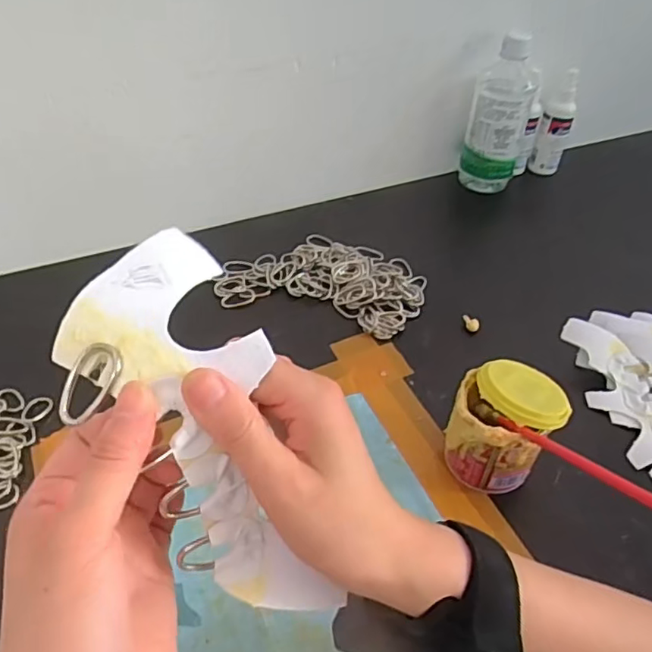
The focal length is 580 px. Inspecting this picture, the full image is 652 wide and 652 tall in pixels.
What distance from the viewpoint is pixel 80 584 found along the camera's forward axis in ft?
0.613

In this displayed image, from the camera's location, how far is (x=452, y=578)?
24.5 centimetres

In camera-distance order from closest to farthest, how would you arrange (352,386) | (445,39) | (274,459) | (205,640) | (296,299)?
(274,459) → (205,640) → (352,386) → (296,299) → (445,39)

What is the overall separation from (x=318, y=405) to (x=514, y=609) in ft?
0.394

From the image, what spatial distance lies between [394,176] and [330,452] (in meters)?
0.550

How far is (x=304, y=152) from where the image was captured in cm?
65.2

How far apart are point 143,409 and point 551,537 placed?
0.345 m

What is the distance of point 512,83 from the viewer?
0.671 m

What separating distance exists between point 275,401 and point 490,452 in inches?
8.62

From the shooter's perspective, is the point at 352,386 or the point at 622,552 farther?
the point at 352,386

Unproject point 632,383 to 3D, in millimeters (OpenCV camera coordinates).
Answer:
(264, 49, 499)

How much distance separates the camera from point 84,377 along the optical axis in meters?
0.232

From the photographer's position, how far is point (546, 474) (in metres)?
0.440

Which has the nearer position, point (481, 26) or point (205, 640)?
point (205, 640)

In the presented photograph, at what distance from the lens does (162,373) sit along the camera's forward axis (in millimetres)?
228

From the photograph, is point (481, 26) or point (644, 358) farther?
point (481, 26)

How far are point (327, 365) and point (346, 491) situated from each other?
295mm

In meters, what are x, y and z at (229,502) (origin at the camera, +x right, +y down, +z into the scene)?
(-0.041, 0.074, 0.245)

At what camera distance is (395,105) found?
657 mm

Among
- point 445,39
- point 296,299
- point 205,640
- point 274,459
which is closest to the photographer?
point 274,459

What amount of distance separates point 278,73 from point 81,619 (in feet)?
1.760

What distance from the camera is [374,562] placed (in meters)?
0.235

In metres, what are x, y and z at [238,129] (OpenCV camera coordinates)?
(-0.092, -0.207, 0.609)
